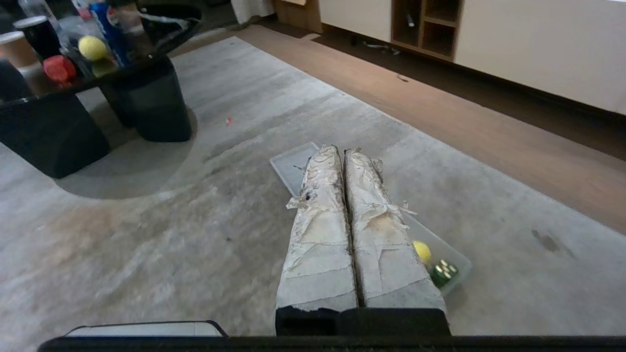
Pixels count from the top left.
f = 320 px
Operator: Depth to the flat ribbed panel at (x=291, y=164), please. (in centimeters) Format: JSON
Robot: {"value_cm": 114.8}
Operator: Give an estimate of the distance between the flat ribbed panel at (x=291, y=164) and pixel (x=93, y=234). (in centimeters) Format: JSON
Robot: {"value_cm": 68.8}
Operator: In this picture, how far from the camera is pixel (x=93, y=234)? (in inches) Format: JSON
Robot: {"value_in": 39.8}
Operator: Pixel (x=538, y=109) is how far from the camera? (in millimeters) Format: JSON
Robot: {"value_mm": 1223}
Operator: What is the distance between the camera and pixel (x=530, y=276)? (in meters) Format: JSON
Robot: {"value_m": 0.745}
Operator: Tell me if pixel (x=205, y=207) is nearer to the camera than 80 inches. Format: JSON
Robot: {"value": true}
